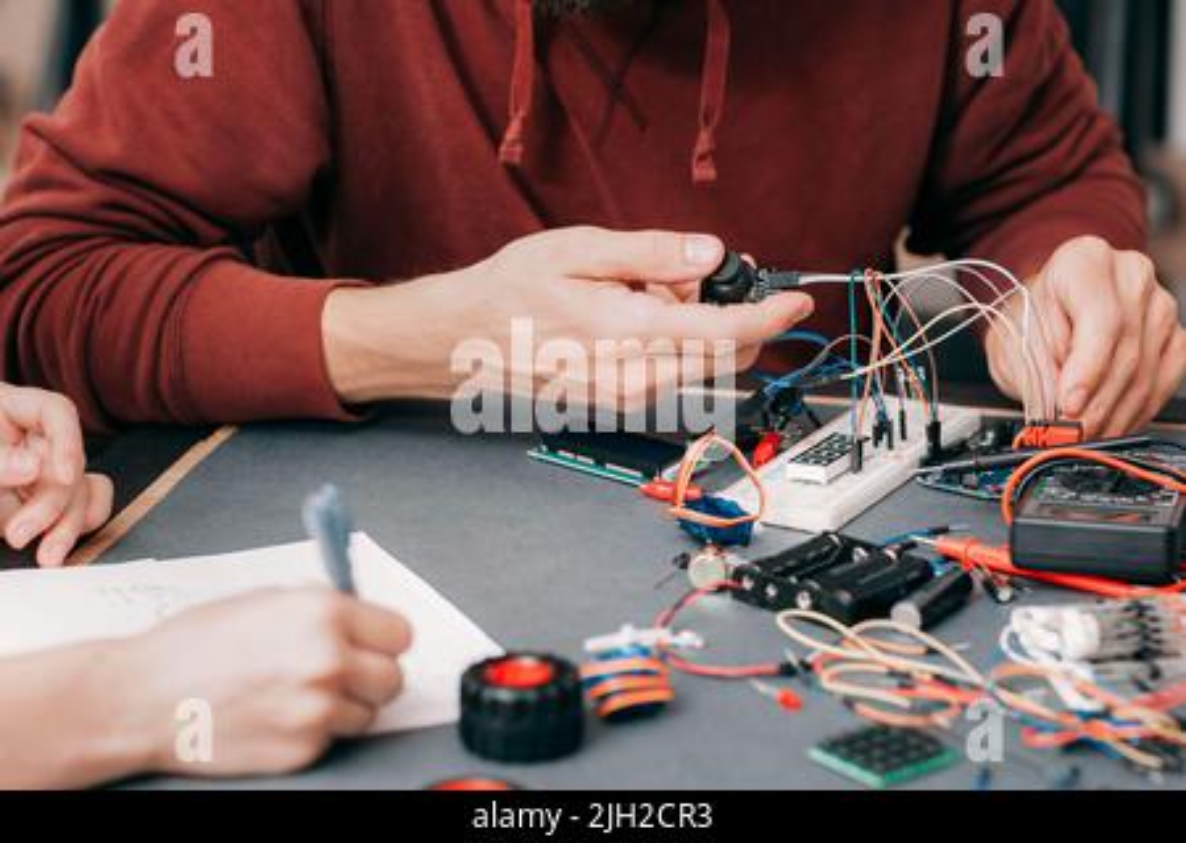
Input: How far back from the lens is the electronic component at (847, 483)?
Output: 117.5 cm.
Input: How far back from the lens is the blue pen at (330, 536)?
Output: 92.3 cm.
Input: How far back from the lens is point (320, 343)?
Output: 130.1 cm.
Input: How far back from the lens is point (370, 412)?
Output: 133.5 cm.
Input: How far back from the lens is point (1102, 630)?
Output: 97.1 cm.
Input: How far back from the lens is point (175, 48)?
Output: 138.8 cm.
